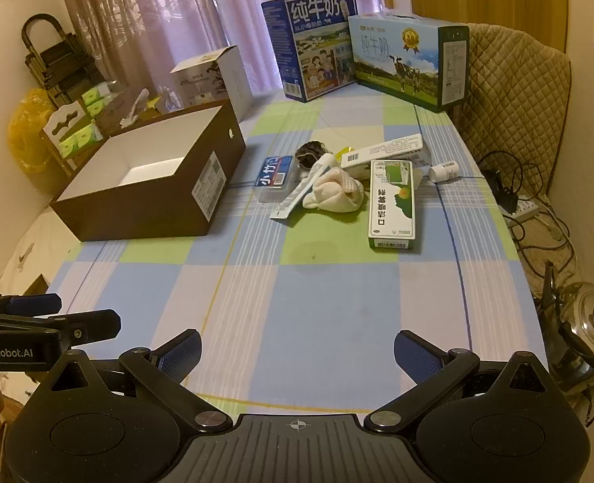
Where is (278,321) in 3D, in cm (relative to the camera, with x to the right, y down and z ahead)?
(-2.1, 8.8, 32.2)

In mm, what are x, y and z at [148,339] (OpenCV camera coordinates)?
(-191, 122, 334)

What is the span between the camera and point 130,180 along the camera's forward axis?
2.063 ft

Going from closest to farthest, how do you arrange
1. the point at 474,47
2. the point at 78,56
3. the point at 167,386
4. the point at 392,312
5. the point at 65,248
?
the point at 167,386 → the point at 392,312 → the point at 474,47 → the point at 65,248 → the point at 78,56

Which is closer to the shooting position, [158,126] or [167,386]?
[167,386]

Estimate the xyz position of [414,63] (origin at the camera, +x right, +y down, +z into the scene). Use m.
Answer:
(0.251, -0.389, 0.530)

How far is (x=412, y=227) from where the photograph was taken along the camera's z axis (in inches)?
13.07

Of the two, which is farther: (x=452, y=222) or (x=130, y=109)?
(x=130, y=109)

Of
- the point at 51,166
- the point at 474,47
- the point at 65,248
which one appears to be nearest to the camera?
the point at 474,47

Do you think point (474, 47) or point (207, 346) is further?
point (474, 47)

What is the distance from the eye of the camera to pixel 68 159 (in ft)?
3.94

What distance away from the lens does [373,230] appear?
0.34 m

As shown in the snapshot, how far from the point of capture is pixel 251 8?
1239mm

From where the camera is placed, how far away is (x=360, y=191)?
40.8cm

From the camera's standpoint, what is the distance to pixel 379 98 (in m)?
0.65

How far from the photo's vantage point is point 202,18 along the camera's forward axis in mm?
1277

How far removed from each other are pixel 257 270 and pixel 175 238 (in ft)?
0.56

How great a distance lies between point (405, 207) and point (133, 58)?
2005mm

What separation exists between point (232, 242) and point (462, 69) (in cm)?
61.0

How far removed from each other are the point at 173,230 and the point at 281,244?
0.18m

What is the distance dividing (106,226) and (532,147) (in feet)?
3.66

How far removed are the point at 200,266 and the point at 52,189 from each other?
68.14 inches

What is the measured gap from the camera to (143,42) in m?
1.39
